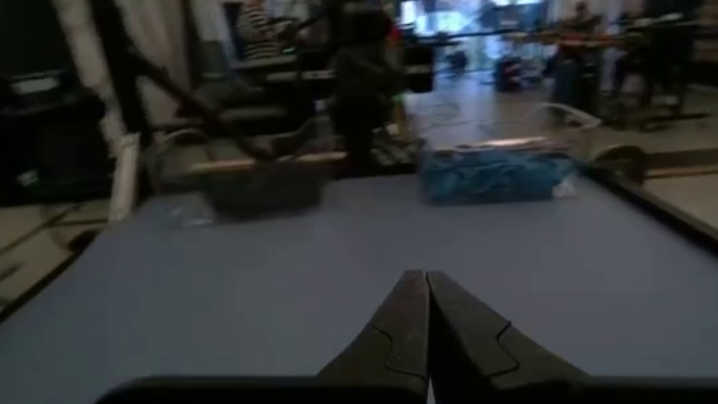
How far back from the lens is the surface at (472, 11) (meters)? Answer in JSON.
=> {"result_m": 4.645}
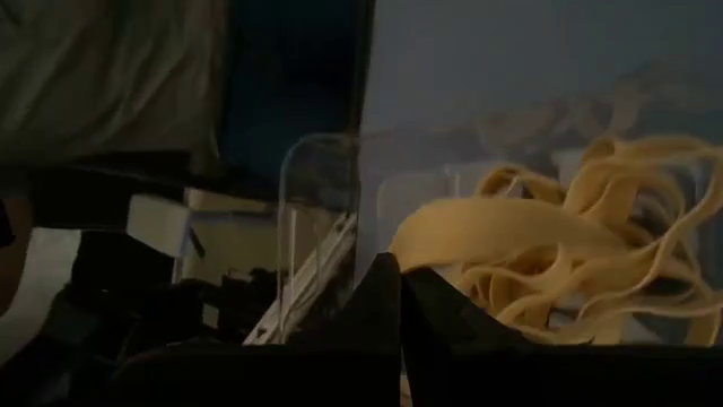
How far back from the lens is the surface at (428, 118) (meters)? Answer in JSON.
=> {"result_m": 0.306}
